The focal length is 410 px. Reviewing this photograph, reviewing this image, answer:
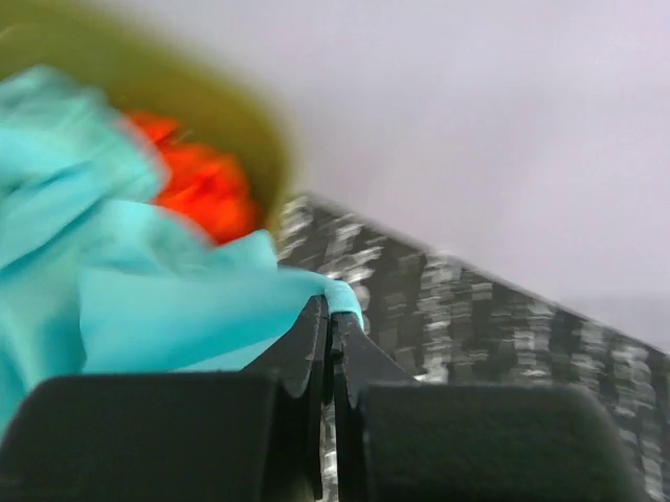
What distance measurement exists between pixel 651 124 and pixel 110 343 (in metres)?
0.414

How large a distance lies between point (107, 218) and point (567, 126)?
0.356 meters

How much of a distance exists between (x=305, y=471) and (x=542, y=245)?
1.801 ft

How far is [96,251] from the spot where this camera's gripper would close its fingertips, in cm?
16.4

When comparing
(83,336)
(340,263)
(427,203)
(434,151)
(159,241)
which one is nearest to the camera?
(83,336)

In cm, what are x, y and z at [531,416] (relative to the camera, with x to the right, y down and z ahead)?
(1.5, 1.3, 3.2)

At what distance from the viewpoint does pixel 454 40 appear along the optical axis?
0.945ft

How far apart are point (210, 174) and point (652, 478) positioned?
34.81 inches

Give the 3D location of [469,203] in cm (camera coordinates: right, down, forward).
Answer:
(15.7, -6.1, 48.1)

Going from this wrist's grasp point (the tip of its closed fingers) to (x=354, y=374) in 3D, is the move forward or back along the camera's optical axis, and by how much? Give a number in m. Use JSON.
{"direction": "back", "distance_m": 0.072}

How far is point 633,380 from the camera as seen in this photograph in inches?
30.08

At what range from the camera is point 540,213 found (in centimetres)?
46.9

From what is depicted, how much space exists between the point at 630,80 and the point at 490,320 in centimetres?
42.7

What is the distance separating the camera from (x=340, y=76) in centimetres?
34.1

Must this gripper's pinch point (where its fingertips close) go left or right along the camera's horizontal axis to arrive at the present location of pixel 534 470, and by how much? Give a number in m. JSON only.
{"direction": "right", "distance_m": 0.016}

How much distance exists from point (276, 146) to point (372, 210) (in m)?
0.217

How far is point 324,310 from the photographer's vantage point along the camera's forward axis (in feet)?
0.409

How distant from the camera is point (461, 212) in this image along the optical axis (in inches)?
19.89

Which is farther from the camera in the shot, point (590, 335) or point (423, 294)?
point (590, 335)

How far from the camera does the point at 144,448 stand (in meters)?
0.030

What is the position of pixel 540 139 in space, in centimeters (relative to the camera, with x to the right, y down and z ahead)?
(18.2, -10.3, 36.1)

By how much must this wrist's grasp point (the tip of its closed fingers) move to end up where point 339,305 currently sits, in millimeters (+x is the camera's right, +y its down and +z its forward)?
(3, -3, -19)

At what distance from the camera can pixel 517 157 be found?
1.276ft

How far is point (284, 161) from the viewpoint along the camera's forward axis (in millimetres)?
354

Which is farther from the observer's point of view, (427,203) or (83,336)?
(427,203)

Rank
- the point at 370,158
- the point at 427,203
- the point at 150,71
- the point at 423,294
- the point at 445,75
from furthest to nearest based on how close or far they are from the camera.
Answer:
the point at 423,294 > the point at 427,203 > the point at 370,158 > the point at 150,71 > the point at 445,75

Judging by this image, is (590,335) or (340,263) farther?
(590,335)
